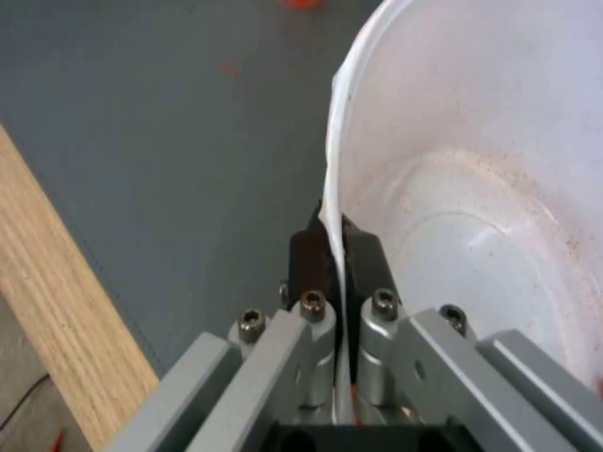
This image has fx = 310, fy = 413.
Looking through the camera, the surface at [487, 265] is about 0.189 m away.
The surface at [351, 306] has a depth from the camera of 0.099 m.
The camera depth at the surface at [85, 376] is 0.151 m.
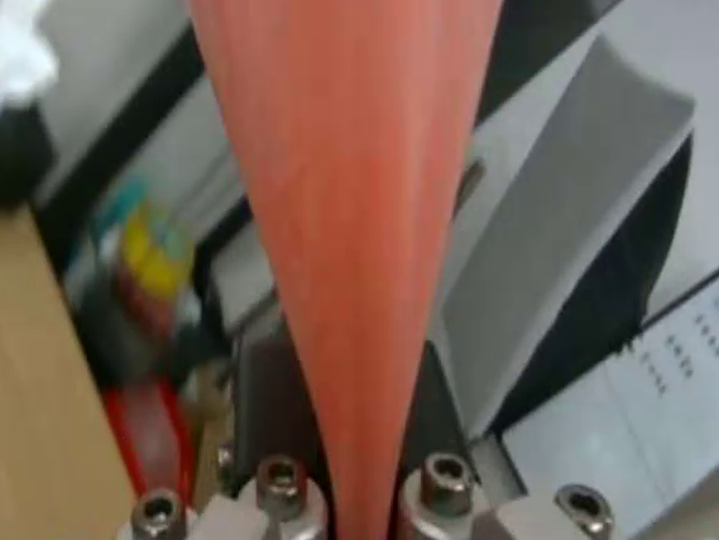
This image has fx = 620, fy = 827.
Looking through the camera, the surface at [672, 325] is about 2.059 m away.
The surface at [177, 166] has a depth from the camera of 1.033 m.
The camera depth at the surface at [713, 19] is 2.399 m.
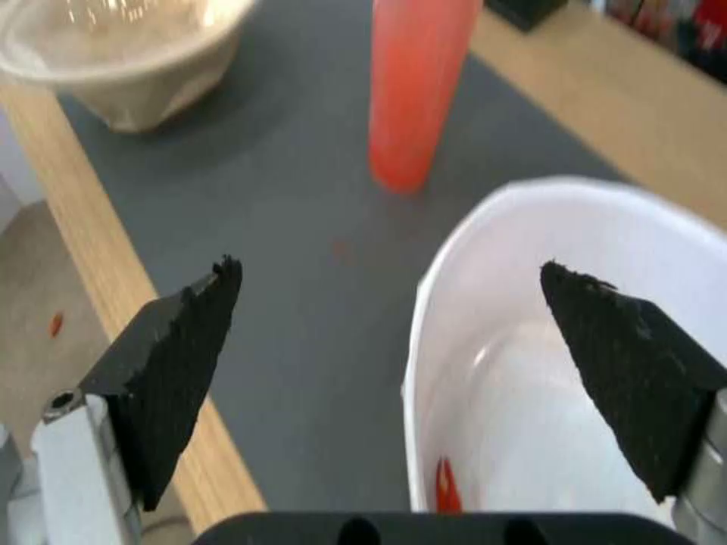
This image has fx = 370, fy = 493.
Looking through the camera, the surface at [19, 172] is about 1.093 m away.
The surface at [510, 471] has a depth from the camera of 0.232 m.
The camera depth at the surface at [263, 365] is 0.254 m.
